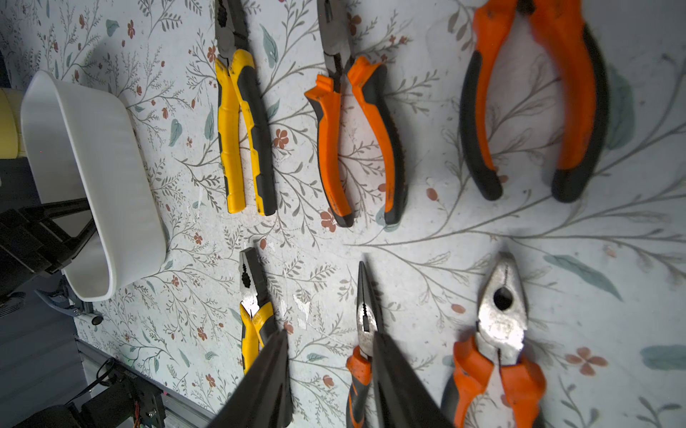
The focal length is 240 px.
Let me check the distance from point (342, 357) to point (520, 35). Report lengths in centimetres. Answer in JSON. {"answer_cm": 23.6}
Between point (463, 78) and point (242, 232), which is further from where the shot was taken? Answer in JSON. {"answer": "point (242, 232)"}
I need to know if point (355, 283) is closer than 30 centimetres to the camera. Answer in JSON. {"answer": true}
